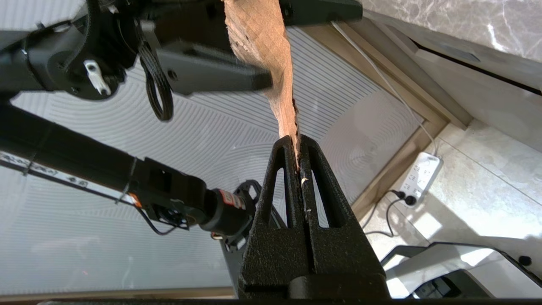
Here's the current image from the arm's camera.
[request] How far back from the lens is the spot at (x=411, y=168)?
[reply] 116.7 cm
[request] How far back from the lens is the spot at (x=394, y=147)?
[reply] 110.4 cm
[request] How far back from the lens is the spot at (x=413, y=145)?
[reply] 113.0 cm
